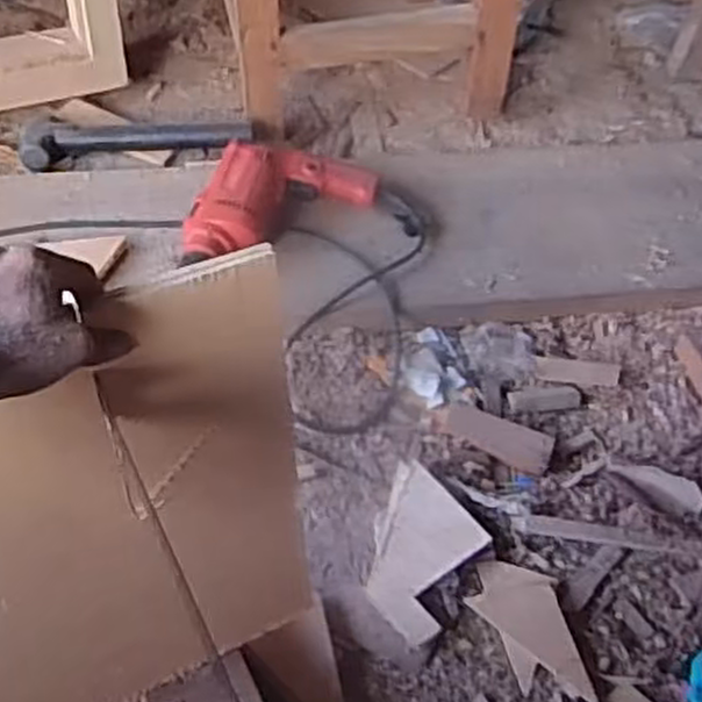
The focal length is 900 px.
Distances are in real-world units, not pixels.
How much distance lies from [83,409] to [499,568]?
475 millimetres

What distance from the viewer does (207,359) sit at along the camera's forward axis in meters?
0.561

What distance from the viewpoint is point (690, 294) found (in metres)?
1.102

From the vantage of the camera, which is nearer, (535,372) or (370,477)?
(370,477)

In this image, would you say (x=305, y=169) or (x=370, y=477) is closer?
(x=370, y=477)

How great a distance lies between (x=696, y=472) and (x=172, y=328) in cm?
65.7

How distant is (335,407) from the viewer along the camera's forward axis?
975 mm

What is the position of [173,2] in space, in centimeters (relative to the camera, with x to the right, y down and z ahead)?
(-29.3, -55.4, 148.9)

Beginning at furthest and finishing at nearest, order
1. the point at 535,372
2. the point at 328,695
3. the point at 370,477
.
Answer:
1. the point at 535,372
2. the point at 370,477
3. the point at 328,695

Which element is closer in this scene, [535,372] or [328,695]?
[328,695]

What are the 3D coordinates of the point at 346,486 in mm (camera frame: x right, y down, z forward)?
(-7, 138, 894)

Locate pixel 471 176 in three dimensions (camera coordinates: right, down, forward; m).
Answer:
(0.150, -0.223, 1.233)

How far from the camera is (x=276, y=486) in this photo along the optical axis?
2.119 feet

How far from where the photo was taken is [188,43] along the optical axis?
4.661ft

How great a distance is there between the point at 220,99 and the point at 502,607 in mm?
861

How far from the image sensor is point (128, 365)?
0.534m

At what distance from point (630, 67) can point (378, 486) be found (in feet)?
3.040

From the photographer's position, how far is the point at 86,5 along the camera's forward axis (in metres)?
1.197

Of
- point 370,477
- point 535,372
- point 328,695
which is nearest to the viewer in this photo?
point 328,695

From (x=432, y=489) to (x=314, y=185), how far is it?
41.6cm

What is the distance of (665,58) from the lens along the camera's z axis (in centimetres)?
149.7

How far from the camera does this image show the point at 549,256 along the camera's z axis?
1.156 metres

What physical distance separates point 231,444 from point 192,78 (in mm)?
908
